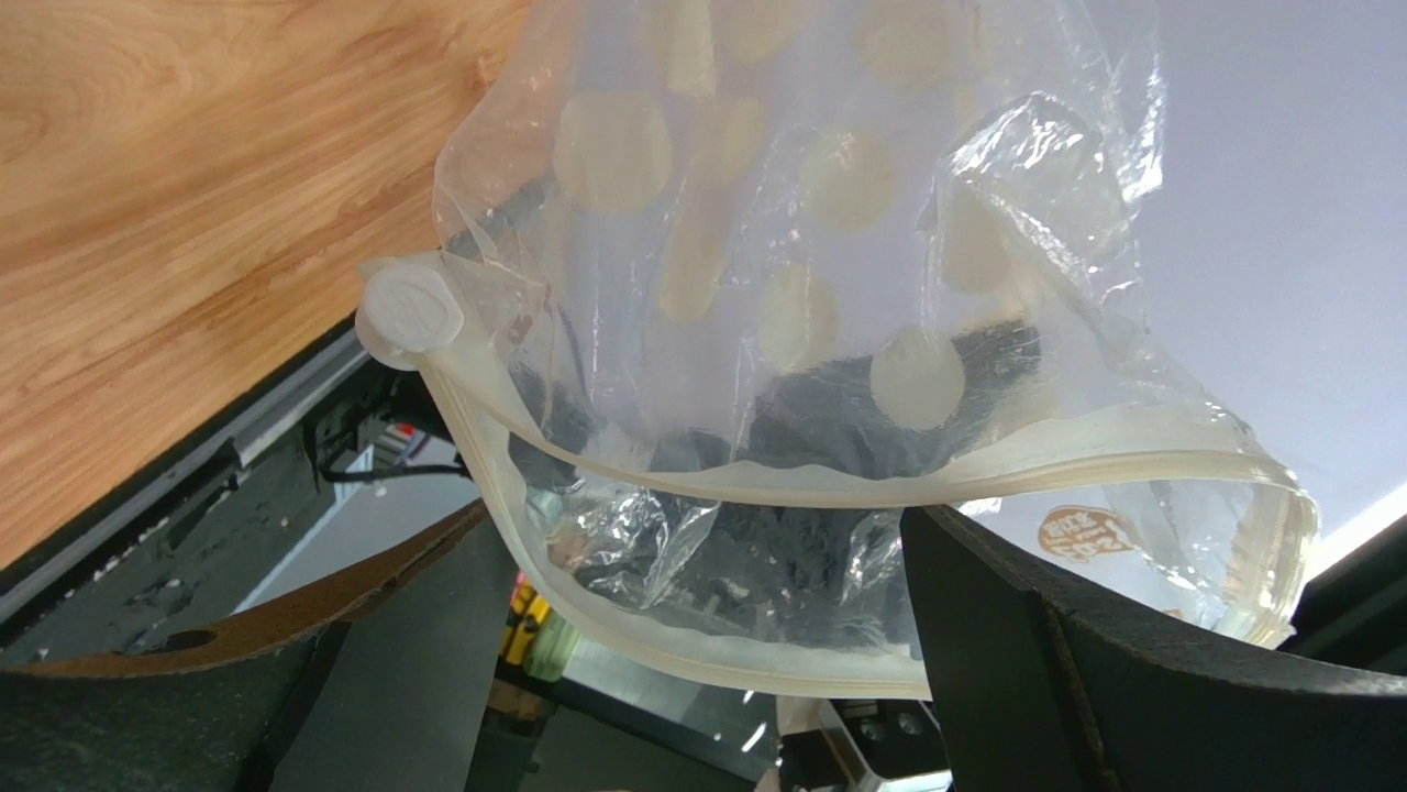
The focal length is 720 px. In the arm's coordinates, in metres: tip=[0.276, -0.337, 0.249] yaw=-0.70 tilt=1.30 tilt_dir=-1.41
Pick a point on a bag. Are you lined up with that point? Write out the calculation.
Bag: pixel (910, 355)
Spot straight below the gripper: (710, 493)
Error right in the image ≈ 0.040 m
Error up in the image ≈ 0.011 m
Image right, in the arm's axes = (cos(yaw), sin(yaw)) = (cos(-0.70), sin(-0.70)) = (0.765, -0.644)
Image up, in the arm's axes = (-sin(yaw), cos(yaw)) = (0.644, 0.765)
Move = error right · image right + error up · image up = 0.040 · (0.765, -0.644) + 0.011 · (0.644, 0.765) = (0.038, -0.017) m
New position = tip + move = (0.276, -0.337) + (0.038, -0.017) = (0.314, -0.354) m
Distance to move = √(0.038² + (-0.017)²) = 0.042 m
Lined up (within 0.02 m)? 0.042 ≥ 0.02, so no
